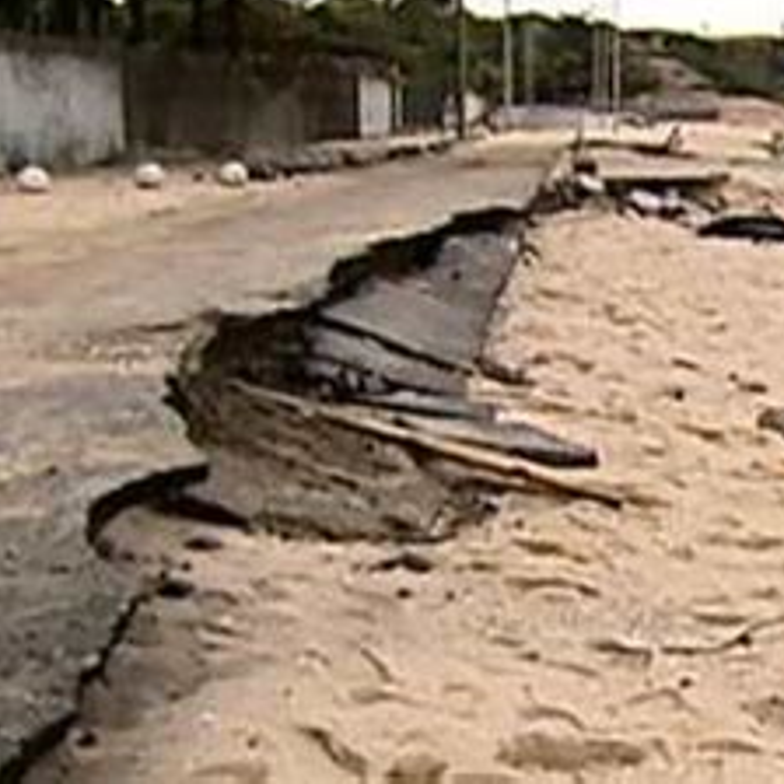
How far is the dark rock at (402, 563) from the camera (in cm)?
532.6
